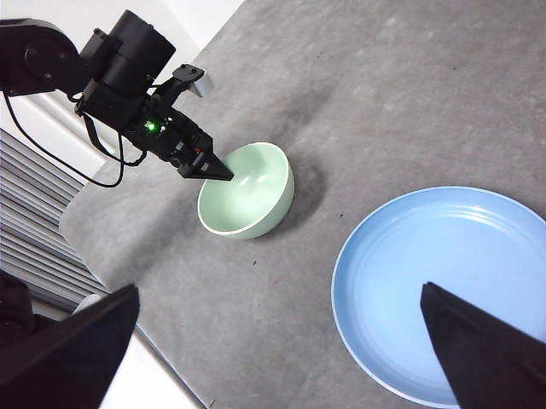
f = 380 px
- Need the closer of the spot at (410, 392) and the green bowl located at (248, 192) to the camera. Answer in a sentence.
- Comparing the spot at (410, 392) with the green bowl located at (248, 192), the nearer to the camera is the spot at (410, 392).
- Between the spot at (27, 386) and the spot at (84, 302), which is nearer the lens? Answer in a sentence.
- Of the spot at (27, 386) and the spot at (84, 302), the one nearer the lens is the spot at (27, 386).
- Next, the distance between the green bowl located at (248, 192) and the spot at (410, 392). (in cm) Answer in a sentence.
- The segment joining the green bowl located at (248, 192) and the spot at (410, 392) has a length of 31.3 cm.
- How far off is the spot at (369, 169) from whoever took this picture? (in cm) Answer in a sentence.
- The distance from the camera to the spot at (369, 169) is 46.9 cm.
- Does the spot at (519, 122) appear deeper in the image than the spot at (409, 319)?
- yes
- What depth would a depth sensor at the camera report for the spot at (320, 101)? (in cm) Answer in a sentence.
- The z-distance from the camera to the spot at (320, 101) is 58.3 cm.
- Roughly how far is the spot at (27, 386) from the spot at (519, 122) in the actual scene? (in cm) Answer in a sentence.
- The spot at (519, 122) lies at a distance from the spot at (27, 386) of about 46.6 cm.
